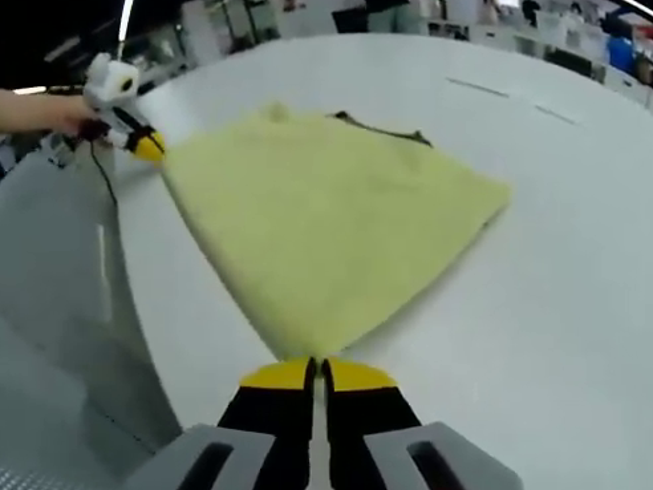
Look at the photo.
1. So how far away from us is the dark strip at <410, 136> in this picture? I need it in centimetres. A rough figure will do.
That's 27 cm.
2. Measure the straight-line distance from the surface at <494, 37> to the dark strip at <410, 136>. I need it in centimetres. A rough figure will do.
Just about 226 cm.
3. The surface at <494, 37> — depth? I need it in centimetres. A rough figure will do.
Approximately 145 cm.
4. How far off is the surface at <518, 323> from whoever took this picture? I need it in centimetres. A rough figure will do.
That's 13 cm.
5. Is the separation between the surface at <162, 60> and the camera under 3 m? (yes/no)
No
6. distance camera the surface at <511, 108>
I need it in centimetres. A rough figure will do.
Roughly 32 cm from the viewpoint.
